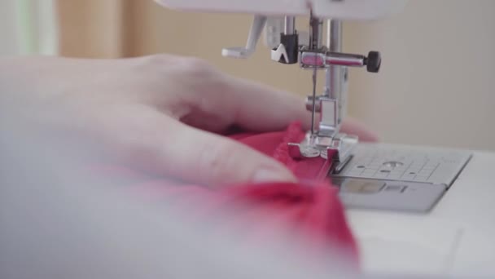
> What's the range from the camera to the presser foot seen at <325, 148>? Give it in centimetres. Round it. Answer in a sentence.
The range from the camera to the presser foot seen at <325, 148> is 40 cm.
